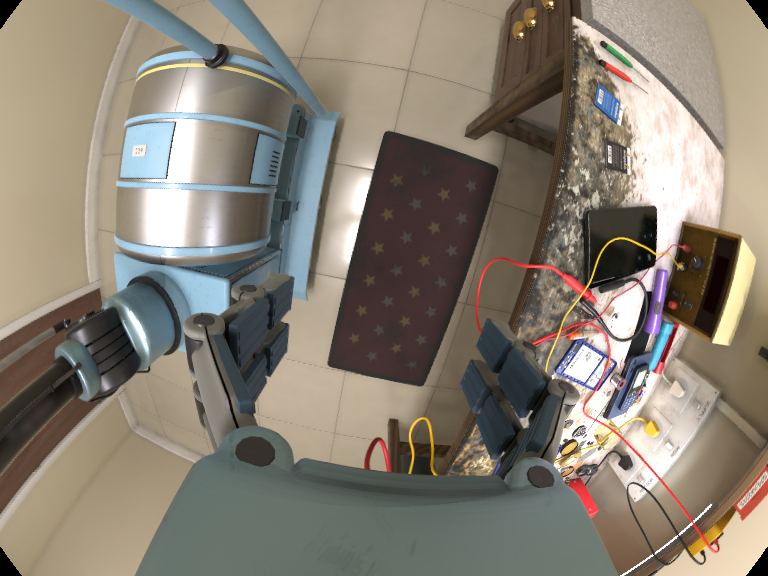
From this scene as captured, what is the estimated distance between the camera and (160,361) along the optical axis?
129.4 centimetres

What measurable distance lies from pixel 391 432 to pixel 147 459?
1.918 meters

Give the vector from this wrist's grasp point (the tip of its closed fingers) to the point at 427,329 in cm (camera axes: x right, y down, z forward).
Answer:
(19.0, 15.3, 105.6)

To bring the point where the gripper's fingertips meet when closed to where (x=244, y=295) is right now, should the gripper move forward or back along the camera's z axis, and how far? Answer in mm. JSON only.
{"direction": "back", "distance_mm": 42}

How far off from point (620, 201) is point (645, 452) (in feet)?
2.049

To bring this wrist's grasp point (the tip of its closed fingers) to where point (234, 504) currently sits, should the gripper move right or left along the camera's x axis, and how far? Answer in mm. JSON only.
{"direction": "left", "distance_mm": 23}

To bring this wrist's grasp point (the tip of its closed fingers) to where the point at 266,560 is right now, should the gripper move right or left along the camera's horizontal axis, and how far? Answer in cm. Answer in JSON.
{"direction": "left", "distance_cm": 1.6}

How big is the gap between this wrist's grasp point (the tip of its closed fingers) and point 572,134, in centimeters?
38.2

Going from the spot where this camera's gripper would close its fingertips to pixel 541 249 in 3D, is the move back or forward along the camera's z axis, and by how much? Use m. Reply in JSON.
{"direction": "forward", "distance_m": 0.194}

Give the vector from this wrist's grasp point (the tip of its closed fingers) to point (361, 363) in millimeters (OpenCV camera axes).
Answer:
(-104, 320, 1110)

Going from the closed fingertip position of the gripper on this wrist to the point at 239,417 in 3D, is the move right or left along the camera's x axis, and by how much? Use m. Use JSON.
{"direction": "left", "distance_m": 0.034}

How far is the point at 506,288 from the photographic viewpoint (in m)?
1.152

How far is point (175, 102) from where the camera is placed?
12.77 inches

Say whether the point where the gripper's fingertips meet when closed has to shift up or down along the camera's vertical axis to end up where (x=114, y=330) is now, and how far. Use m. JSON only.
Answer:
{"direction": "down", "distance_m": 0.047}

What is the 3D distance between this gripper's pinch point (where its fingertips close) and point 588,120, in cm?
42.0

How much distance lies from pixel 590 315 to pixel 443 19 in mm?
1268

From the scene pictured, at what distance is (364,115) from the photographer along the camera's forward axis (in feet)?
3.069

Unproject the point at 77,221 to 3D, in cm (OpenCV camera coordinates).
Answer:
(-175.1, -38.0, 85.8)

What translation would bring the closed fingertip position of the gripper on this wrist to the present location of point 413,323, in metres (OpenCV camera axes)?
(0.127, 0.124, 1.047)

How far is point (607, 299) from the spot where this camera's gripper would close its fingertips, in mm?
426
